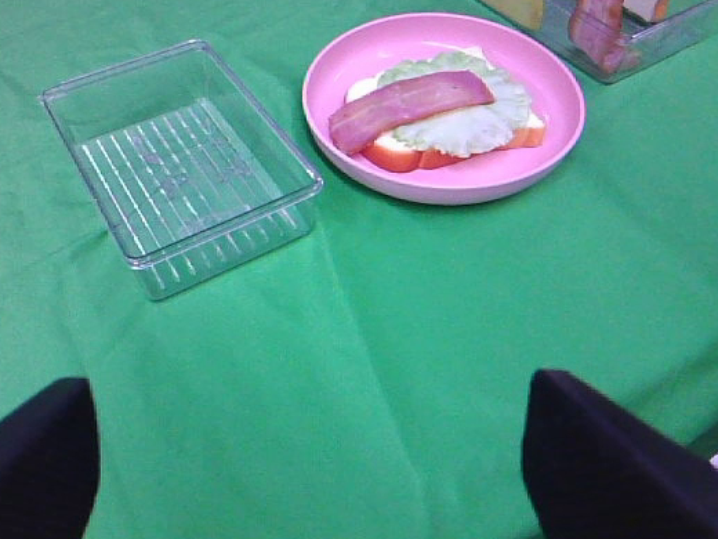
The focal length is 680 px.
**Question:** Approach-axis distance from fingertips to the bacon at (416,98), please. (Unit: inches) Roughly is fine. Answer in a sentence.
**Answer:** Only counting the approach direction, the bacon at (416,98) is forward of the fingertip plane by 16 inches.

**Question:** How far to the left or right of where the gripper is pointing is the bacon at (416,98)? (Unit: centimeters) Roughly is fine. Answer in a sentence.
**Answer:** The left/right gap between the gripper fingers and the bacon at (416,98) measures 9 centimeters to the right.

